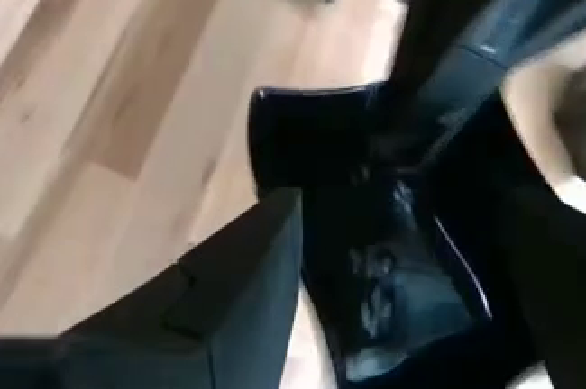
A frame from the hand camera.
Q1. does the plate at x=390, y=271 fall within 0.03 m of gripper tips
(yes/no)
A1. no

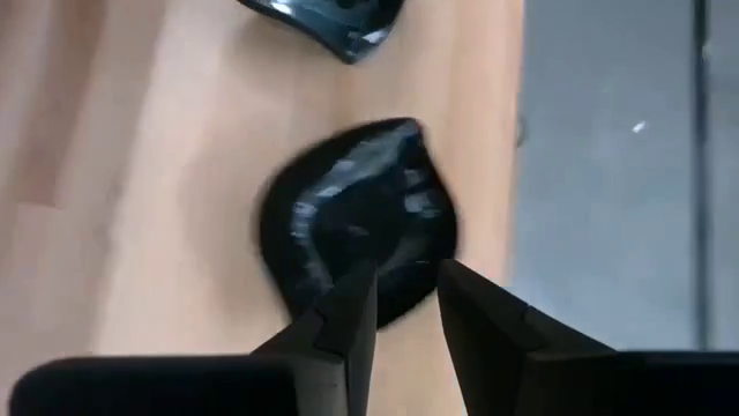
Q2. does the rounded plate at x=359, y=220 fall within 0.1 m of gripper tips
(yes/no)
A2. yes

